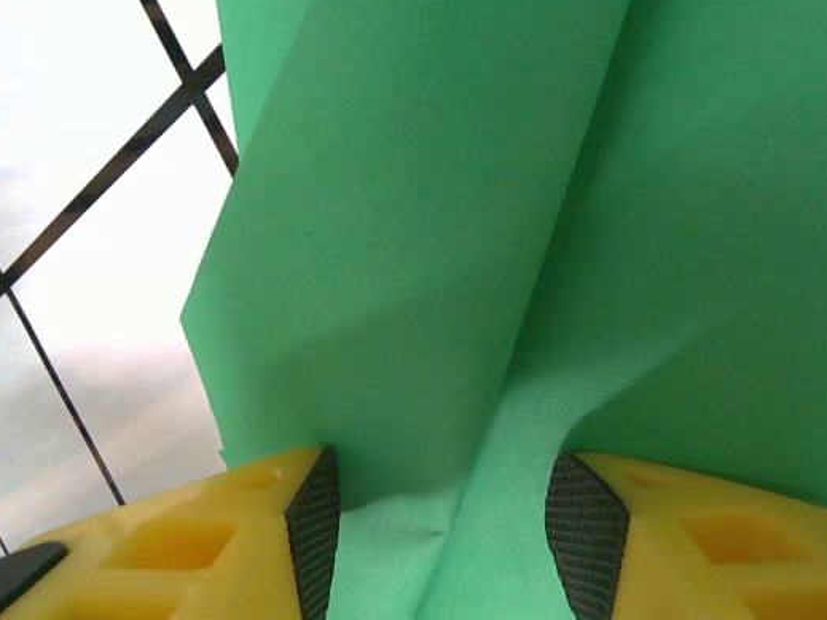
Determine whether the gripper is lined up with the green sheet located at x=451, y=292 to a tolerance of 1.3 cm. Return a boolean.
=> false
